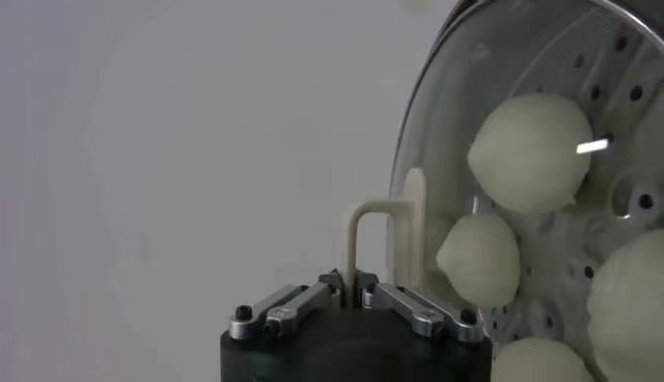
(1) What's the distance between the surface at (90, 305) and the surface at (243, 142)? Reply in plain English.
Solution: Approximately 30 cm.
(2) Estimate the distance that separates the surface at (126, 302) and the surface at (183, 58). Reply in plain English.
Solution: 35 cm
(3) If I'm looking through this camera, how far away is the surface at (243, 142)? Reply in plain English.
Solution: Roughly 49 cm.
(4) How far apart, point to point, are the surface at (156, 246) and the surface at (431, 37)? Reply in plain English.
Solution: Somewhere around 50 cm.
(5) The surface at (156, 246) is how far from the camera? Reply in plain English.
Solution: Estimated at 47 cm.
